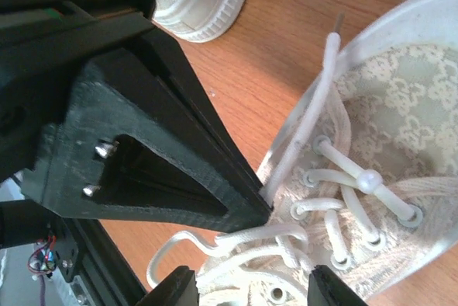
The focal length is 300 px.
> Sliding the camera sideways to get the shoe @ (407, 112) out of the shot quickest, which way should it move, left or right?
left
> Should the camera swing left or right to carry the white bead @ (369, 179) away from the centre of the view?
left
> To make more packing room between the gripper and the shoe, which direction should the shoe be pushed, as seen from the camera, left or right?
right
